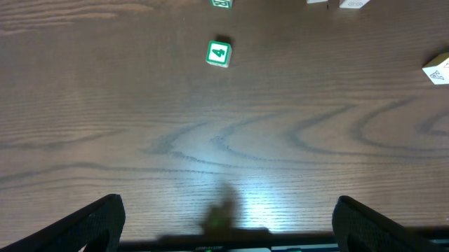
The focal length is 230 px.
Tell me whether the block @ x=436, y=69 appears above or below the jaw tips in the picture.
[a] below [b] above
[b] above

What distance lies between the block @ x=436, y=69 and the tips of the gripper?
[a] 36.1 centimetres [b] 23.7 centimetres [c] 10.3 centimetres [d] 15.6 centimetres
[a] 36.1 centimetres

